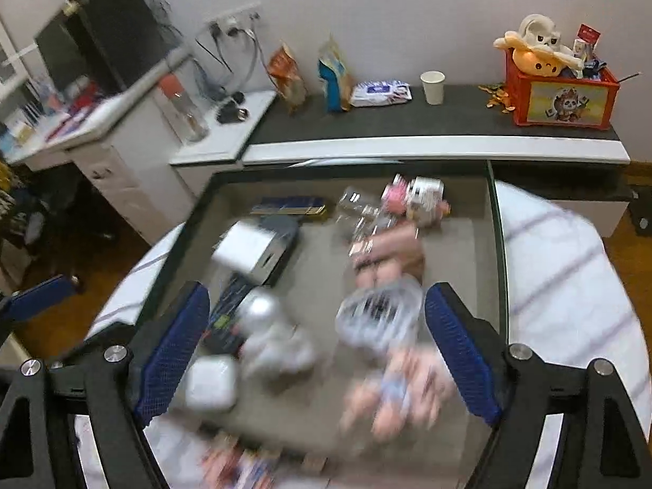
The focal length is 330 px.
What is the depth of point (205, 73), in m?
1.205
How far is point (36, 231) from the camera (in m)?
1.141
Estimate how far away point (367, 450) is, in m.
0.175
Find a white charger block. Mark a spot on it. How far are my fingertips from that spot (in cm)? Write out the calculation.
Where the fingertips would meet: pixel (318, 291), depth ≈ 12.9 cm
White charger block: pixel (252, 250), depth ≈ 27.5 cm
Forward = object depth − fingertip depth = 27.5 − 12.9 = 14.6 cm
Right of the fingertips ≈ -5.5 cm
Down from the fingertips ≈ 0.6 cm
Distance = √(forward² + right² + down²) = √(14.6² + (-5.5)² + 0.6²) = 15.6 cm
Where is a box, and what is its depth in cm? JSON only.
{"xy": [559, 101], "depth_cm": 67.4}
